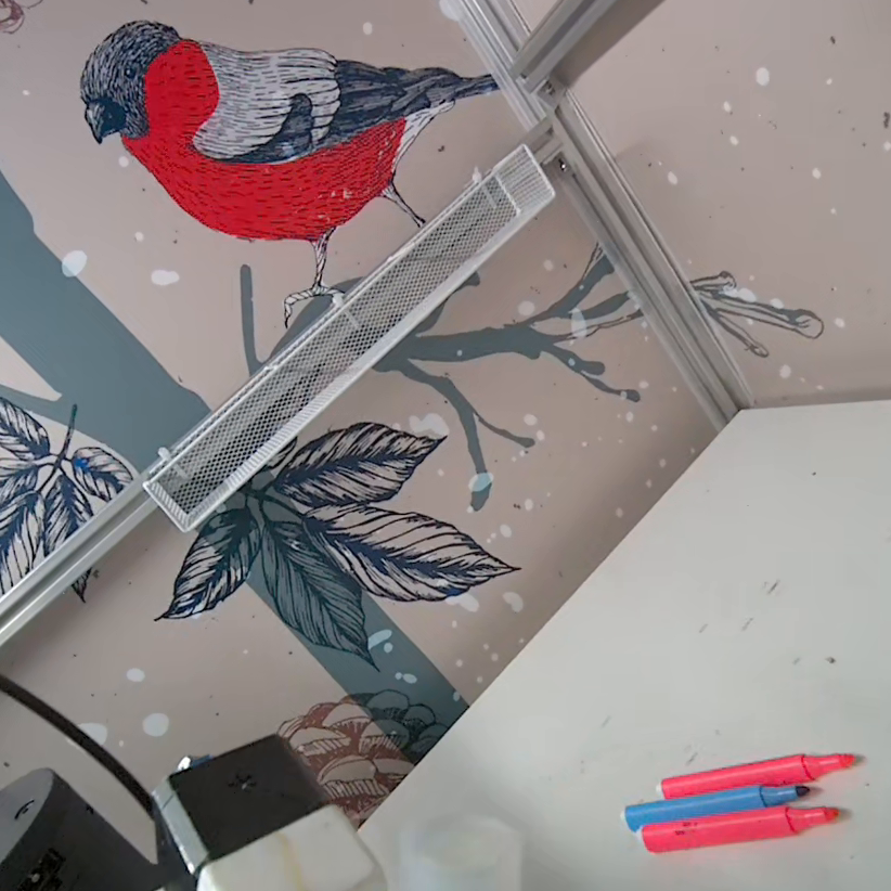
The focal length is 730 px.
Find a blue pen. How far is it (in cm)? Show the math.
Pixel: (761, 796)
Edge pixels: (624, 819), (809, 787)
Size in pixels = √((809 - 624)² + (819 - 787)²) = 188 px
True size ≈ 11.5 cm
Depth = focal length · true size / size in pixels = 730 · 11.5 / 188 = 44.7 cm
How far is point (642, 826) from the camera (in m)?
0.47
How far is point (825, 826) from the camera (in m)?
0.40
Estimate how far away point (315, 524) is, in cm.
75.2
